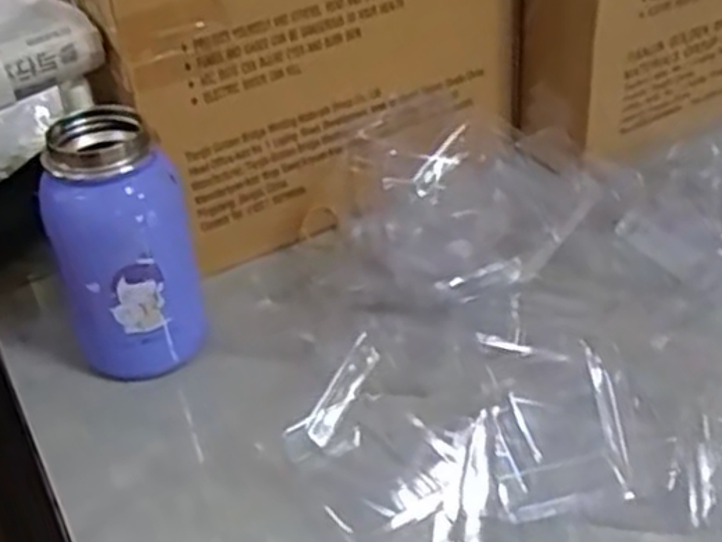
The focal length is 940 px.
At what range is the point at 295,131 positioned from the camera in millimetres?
614

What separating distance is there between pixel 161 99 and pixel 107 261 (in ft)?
0.361

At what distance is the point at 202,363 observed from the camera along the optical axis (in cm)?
55.0

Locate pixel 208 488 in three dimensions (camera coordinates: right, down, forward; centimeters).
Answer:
(-7.7, 11.0, 47.7)

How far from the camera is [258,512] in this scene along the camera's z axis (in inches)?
18.17

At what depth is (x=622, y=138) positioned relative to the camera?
27.04 inches

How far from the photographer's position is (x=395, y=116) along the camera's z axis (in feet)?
2.130

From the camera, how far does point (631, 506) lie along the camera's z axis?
1.466 ft

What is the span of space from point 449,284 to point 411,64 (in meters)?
0.168

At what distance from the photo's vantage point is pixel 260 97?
588mm

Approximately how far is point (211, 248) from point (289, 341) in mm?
105

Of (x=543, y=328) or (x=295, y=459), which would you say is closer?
(x=295, y=459)

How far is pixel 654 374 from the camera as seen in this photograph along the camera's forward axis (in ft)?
1.667

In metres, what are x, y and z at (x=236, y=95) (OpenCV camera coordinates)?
(-0.076, -0.107, 0.578)

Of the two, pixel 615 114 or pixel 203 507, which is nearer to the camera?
pixel 203 507

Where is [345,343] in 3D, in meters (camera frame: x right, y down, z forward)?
(-0.009, 0.041, 0.536)

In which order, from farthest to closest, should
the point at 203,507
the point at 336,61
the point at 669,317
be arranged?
the point at 336,61
the point at 669,317
the point at 203,507

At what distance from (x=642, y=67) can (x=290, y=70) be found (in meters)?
0.252

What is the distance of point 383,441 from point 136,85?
0.243 meters

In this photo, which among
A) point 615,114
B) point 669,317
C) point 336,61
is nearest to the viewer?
point 669,317

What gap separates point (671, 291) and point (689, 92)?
230 mm

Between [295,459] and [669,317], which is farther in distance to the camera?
[669,317]

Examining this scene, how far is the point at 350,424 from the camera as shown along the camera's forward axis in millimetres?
505
